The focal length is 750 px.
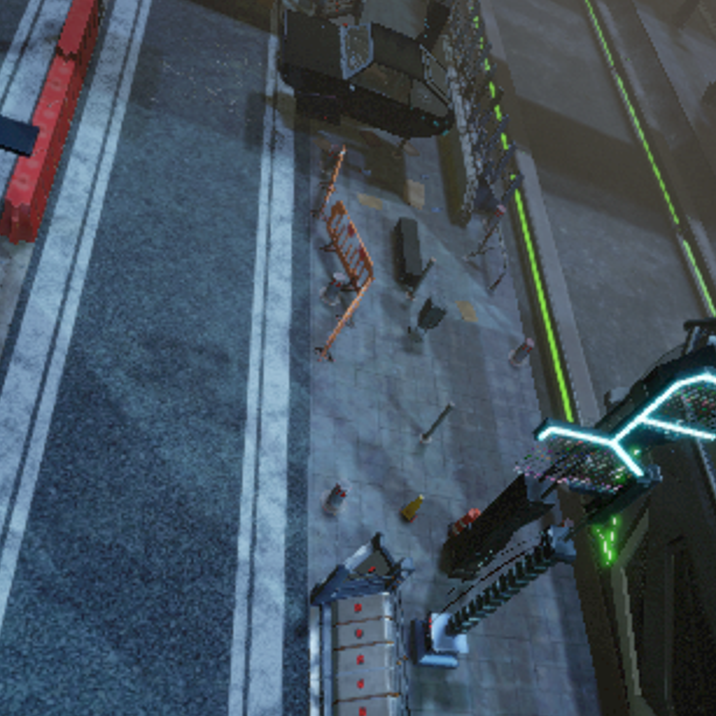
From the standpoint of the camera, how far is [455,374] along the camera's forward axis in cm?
1504

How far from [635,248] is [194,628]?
19029mm

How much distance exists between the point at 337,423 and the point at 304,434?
2.32 feet

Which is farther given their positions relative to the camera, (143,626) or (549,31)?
(549,31)

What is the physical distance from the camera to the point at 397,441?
13.3 m

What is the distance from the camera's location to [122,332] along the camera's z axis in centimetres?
1263

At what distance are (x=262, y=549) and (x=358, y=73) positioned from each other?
10.5 meters

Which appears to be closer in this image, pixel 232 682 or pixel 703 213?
pixel 232 682

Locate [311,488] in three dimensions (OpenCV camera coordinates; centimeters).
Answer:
(-73, 216, 1196)

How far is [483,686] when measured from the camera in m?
10.7

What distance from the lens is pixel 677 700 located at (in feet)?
33.1

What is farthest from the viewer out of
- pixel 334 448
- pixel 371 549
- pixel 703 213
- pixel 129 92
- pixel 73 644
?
pixel 703 213

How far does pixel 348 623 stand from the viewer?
400 inches

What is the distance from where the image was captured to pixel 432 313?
14.7 m

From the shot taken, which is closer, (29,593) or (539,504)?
(29,593)

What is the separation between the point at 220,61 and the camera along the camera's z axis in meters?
18.9

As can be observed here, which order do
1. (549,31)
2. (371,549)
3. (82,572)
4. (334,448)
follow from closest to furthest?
(82,572) → (371,549) → (334,448) → (549,31)

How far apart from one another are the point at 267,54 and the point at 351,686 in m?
15.8

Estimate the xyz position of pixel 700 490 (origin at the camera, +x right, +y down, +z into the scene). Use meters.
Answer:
(5.20, 2.03, 10.77)

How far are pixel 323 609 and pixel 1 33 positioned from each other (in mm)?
13182

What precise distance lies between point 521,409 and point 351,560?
5562 mm

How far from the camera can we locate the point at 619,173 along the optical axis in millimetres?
26539

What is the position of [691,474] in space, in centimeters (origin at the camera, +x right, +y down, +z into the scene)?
(516, 182, 1102)
